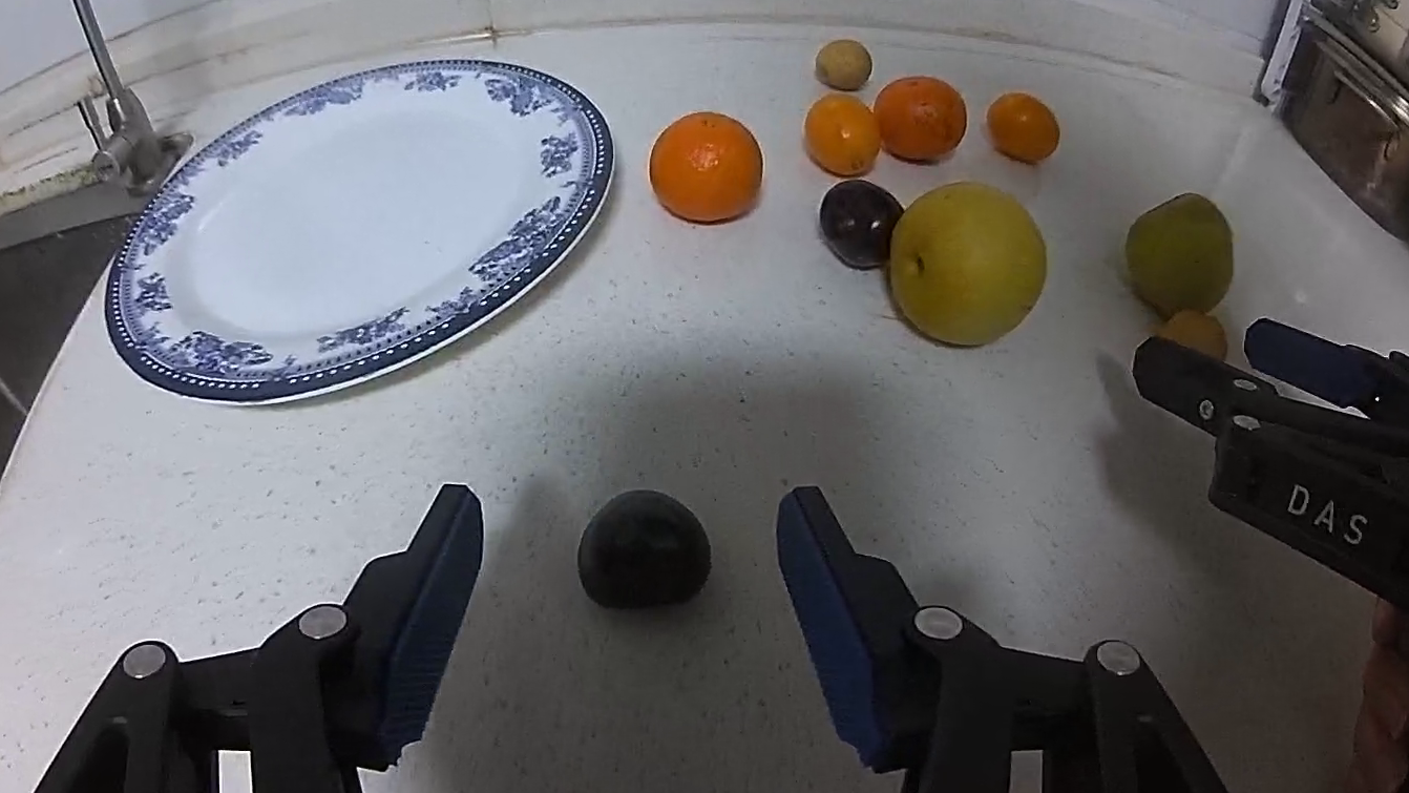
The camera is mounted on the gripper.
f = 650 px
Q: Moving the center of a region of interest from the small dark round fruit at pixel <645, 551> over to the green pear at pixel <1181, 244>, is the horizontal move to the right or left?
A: right
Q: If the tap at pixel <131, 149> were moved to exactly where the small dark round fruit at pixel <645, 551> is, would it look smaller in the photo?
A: no
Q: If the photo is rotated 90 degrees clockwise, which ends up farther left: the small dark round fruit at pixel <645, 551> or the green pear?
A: the small dark round fruit
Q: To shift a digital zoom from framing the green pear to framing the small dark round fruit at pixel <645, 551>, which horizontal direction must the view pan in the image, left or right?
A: left
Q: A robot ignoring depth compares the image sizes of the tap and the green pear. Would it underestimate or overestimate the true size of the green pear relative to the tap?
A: overestimate
